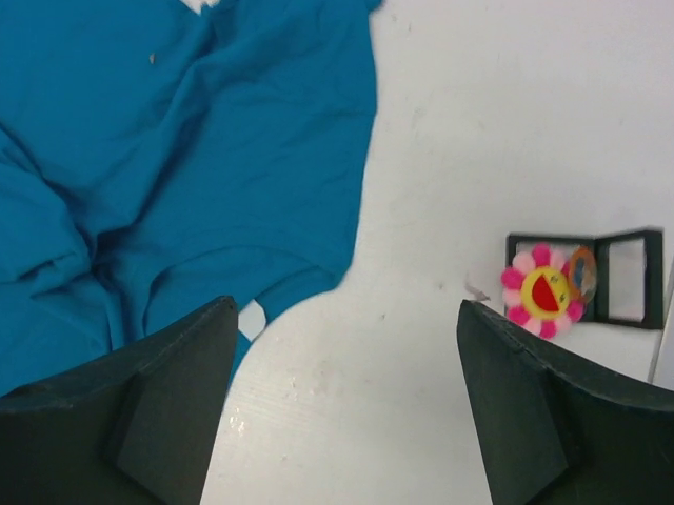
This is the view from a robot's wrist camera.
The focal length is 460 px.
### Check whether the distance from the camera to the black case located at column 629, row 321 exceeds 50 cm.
no

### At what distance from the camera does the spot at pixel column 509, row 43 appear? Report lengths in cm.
38.2

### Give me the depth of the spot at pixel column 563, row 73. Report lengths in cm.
37.7

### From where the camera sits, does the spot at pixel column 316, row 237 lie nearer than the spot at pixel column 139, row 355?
no

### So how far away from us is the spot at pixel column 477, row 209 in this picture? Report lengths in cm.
37.5

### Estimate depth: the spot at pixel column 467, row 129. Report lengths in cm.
38.0

